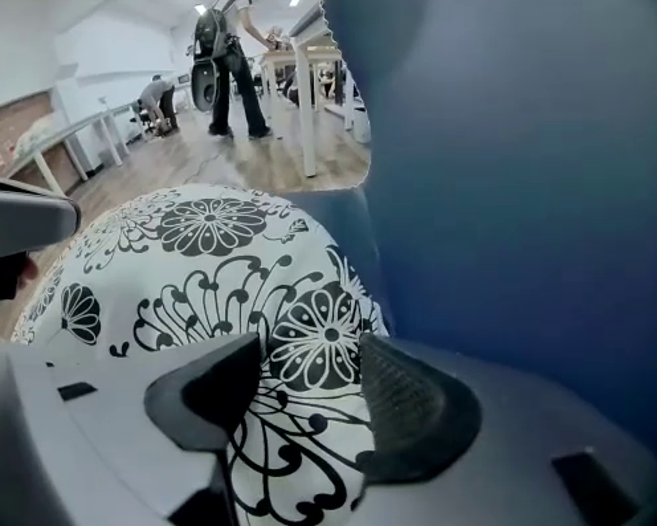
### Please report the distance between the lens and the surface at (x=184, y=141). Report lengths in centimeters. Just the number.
188.3

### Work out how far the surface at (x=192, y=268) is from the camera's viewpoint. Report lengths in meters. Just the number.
0.121

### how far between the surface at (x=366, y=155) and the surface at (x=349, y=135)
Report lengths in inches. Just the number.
20.1

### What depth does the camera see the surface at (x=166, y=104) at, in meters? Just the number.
1.914

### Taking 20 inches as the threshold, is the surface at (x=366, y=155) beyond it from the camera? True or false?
True

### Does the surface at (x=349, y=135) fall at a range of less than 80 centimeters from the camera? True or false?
False

